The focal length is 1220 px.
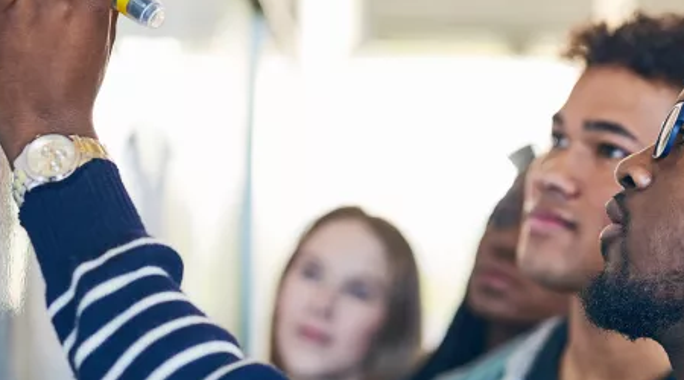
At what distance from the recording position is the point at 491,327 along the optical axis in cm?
196

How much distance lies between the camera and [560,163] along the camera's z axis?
61.7 inches

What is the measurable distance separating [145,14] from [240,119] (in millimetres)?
1168

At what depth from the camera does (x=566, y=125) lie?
1.58 meters

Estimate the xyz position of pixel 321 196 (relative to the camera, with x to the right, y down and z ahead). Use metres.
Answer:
(-0.04, 0.01, 2.44)

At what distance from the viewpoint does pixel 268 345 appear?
209 cm

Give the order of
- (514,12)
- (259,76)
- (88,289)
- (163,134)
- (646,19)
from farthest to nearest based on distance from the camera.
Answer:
(514,12) > (259,76) > (646,19) > (163,134) > (88,289)

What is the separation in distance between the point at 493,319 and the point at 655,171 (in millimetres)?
950

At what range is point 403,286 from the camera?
2173 millimetres

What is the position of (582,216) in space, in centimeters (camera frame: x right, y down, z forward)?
(30, 3, 153)

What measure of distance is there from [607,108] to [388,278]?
2.30 feet

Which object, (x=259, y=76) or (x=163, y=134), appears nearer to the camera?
(x=163, y=134)

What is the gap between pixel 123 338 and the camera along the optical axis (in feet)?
2.72

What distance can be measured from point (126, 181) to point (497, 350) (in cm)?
84

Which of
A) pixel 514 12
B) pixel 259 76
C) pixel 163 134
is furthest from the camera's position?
pixel 514 12

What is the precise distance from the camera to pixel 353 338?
2.04 metres

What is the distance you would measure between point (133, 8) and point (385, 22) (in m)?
5.04

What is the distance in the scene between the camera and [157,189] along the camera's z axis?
137 centimetres

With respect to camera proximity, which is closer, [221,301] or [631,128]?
[631,128]

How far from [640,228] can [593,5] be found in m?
4.64

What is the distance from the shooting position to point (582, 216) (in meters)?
1.53

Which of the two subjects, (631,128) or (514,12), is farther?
(514,12)

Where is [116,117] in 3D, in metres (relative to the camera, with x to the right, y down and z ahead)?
(-0.21, -0.07, 1.14)
